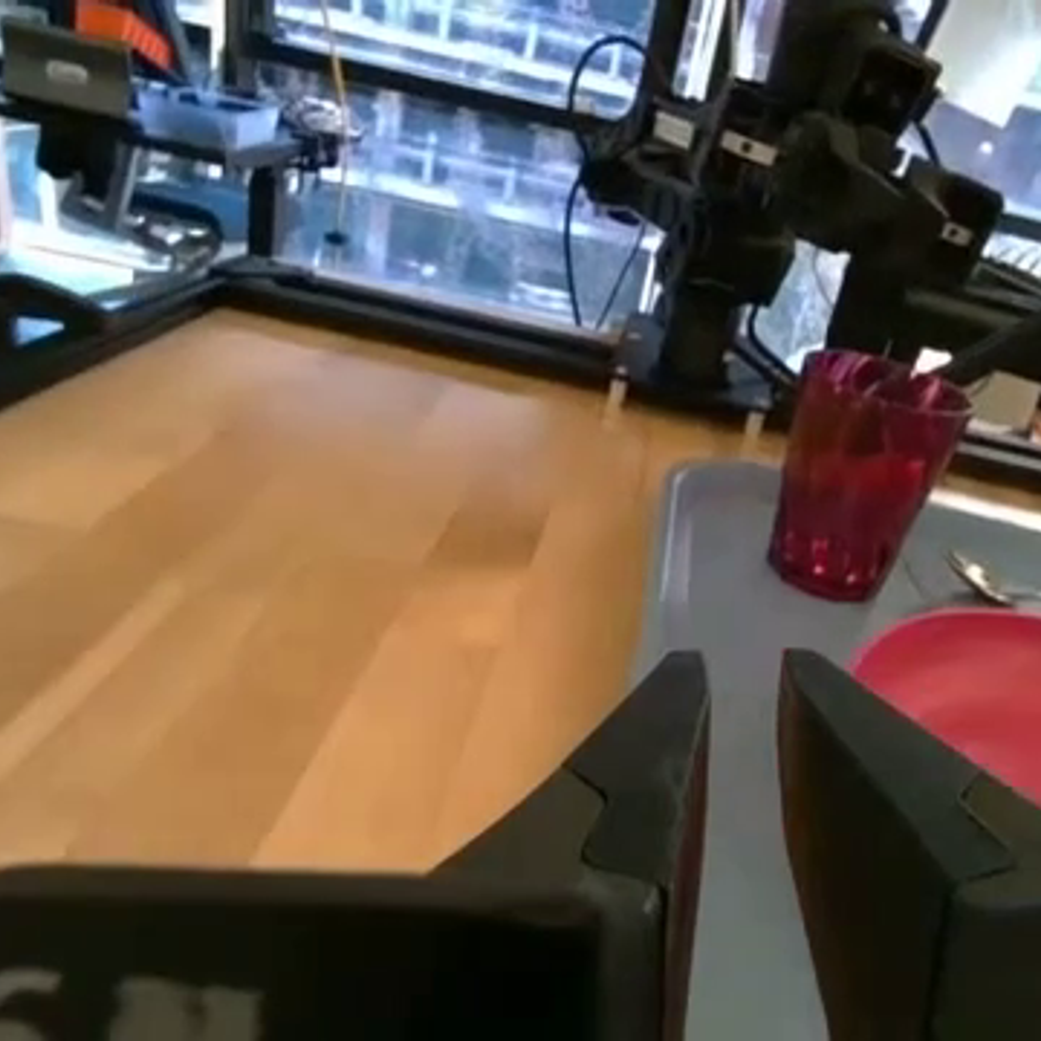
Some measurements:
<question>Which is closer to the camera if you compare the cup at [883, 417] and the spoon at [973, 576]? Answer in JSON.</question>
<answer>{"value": "cup"}</answer>
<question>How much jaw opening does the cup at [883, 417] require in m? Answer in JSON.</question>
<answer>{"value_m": 0.073}</answer>
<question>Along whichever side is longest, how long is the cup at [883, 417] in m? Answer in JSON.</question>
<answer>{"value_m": 0.130}</answer>
